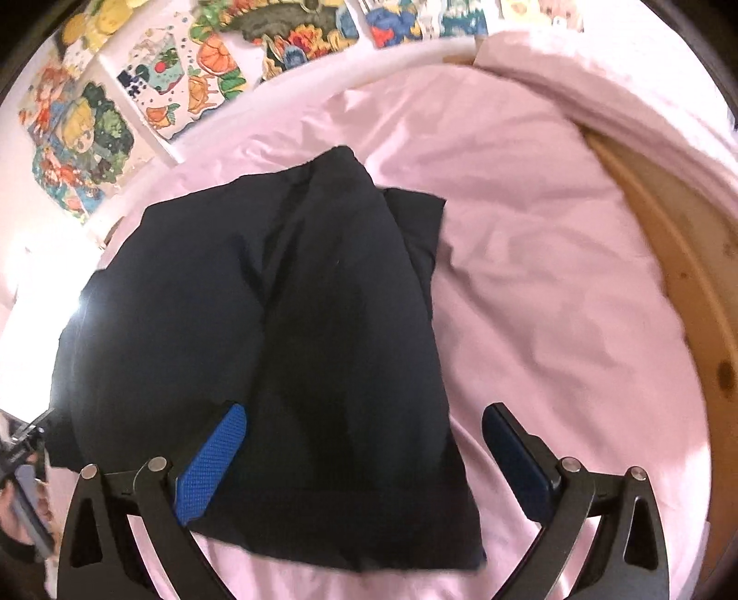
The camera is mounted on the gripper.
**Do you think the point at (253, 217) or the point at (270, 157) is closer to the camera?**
Pretty sure it's the point at (253, 217).

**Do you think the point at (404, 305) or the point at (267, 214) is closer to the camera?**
Pretty sure it's the point at (404, 305).

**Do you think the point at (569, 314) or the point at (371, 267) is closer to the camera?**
Pretty sure it's the point at (371, 267).

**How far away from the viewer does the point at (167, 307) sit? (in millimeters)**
Looks like 149 mm.

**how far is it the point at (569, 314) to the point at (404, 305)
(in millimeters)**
The distance is about 130 mm.

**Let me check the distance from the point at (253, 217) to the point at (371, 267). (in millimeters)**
Estimated: 110 mm.

